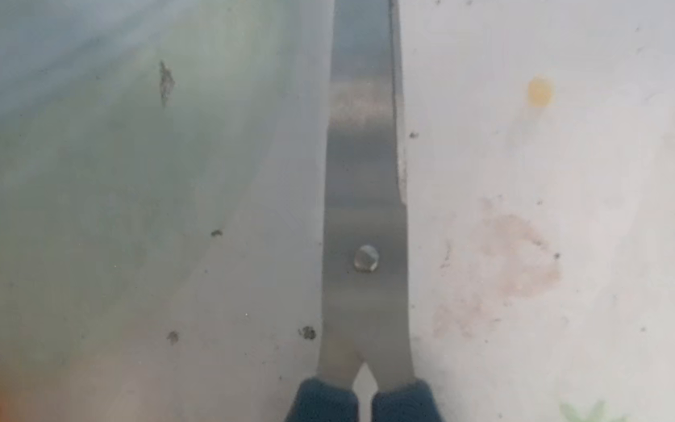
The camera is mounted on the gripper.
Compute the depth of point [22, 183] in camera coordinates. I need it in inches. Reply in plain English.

Point [22, 183] appears at a camera distance of 4.9 inches.

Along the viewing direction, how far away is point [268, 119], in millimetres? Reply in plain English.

In this image, the depth of point [268, 119] is roughly 122 millimetres.

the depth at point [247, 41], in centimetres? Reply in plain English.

Point [247, 41] appears at a camera distance of 12.2 centimetres.

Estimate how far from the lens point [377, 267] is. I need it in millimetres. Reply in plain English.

Point [377, 267] lies at roughly 99 millimetres from the camera.

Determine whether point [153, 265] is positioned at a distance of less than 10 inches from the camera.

yes

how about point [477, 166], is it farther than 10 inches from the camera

no

